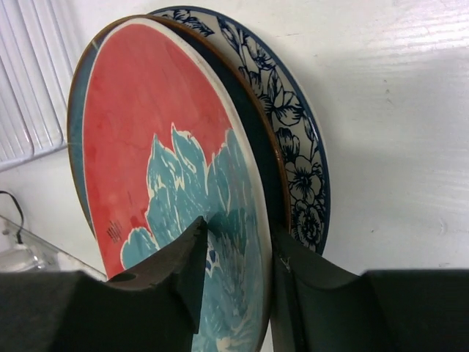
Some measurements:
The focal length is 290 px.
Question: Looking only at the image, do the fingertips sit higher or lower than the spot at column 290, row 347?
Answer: Higher.

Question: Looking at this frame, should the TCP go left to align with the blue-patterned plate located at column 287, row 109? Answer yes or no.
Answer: No.

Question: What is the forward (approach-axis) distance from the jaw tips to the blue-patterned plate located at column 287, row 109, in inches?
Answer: 1.4

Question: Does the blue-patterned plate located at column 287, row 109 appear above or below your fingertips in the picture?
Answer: Above.

